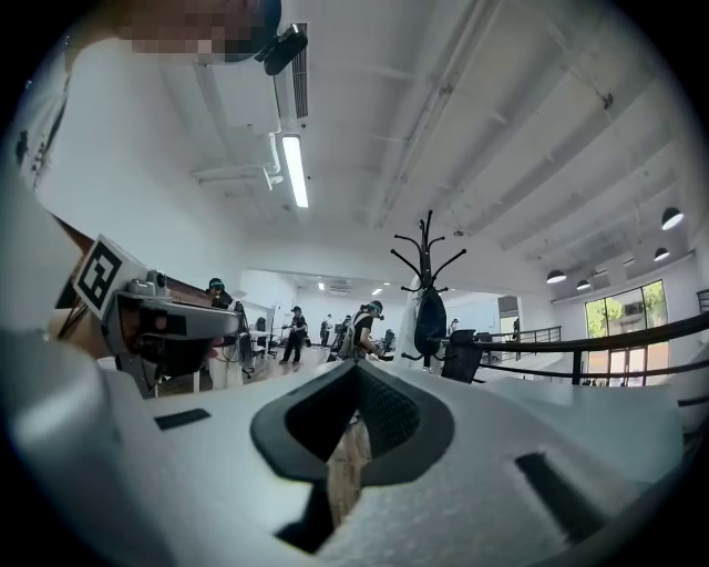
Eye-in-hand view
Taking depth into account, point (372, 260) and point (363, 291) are 5.1ft apart.
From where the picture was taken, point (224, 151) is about 5.2ft away.
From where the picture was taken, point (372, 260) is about 12.3ft away.
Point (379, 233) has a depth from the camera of 12.5ft.
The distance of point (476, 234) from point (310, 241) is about 13.5ft.
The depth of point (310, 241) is 11.7ft.
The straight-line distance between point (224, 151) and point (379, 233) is 10.8ft.
